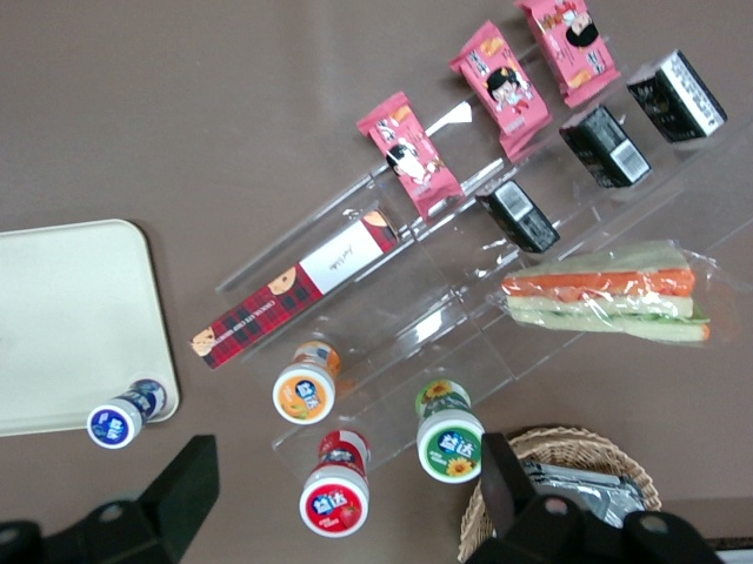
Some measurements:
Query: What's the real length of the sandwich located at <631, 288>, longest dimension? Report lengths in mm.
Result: 137 mm.
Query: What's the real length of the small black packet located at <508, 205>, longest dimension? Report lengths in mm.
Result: 76 mm.
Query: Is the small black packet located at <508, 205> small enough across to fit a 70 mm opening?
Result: Yes.
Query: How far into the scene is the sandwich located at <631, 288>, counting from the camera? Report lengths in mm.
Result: 320 mm.
